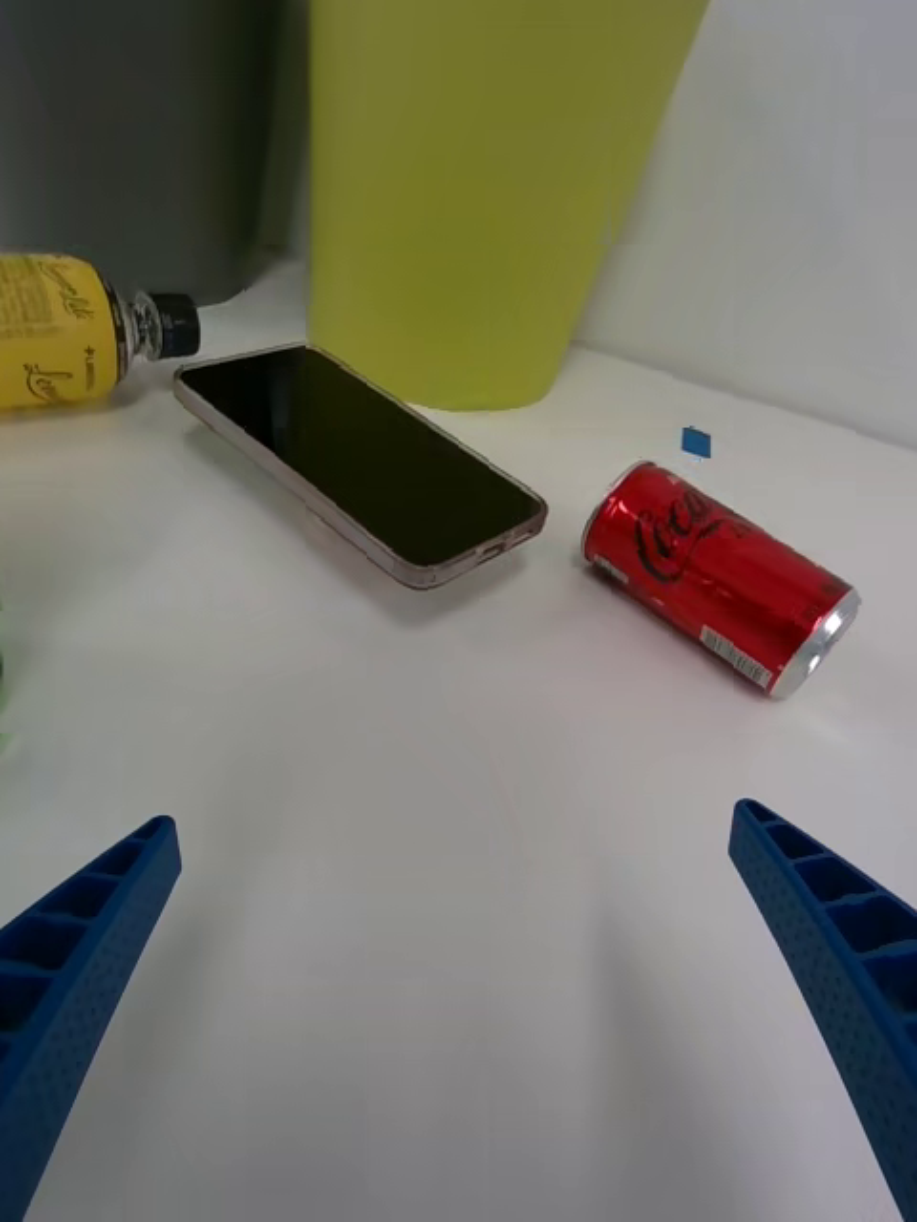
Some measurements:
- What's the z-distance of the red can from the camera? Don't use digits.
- Twenty-nine centimetres.
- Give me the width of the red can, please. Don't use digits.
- Five centimetres.
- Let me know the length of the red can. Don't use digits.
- Eleven centimetres.
